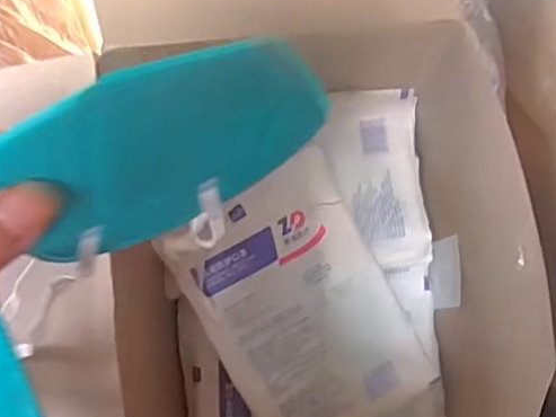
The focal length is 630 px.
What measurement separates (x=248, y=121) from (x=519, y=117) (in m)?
0.431

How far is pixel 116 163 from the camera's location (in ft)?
0.678

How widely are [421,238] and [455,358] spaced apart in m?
0.091

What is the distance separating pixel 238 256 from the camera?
431mm

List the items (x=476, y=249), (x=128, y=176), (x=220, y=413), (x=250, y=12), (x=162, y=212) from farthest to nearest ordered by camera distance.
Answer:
1. (x=220, y=413)
2. (x=476, y=249)
3. (x=250, y=12)
4. (x=162, y=212)
5. (x=128, y=176)

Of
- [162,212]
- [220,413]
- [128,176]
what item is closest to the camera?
[128,176]

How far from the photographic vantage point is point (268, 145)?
25.3 centimetres

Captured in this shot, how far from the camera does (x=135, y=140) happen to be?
20.4cm

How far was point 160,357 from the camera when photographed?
0.456 m

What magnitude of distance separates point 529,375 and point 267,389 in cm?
17.8

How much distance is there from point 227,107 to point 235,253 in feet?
0.720

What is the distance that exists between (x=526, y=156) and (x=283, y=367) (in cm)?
30.7

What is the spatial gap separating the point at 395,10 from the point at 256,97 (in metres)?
0.144

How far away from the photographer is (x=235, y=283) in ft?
1.420

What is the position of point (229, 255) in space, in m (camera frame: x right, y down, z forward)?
(-0.033, 0.033, 0.430)

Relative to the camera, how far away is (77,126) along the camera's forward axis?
0.180 meters

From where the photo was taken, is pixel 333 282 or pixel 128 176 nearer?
pixel 128 176

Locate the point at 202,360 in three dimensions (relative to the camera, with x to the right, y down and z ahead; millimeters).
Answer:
(-56, 113, 459)

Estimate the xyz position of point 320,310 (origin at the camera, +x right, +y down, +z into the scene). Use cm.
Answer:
(3.0, 7.2, 43.6)

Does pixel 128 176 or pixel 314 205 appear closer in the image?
pixel 128 176

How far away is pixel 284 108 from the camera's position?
24.2 cm

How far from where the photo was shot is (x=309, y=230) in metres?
0.434
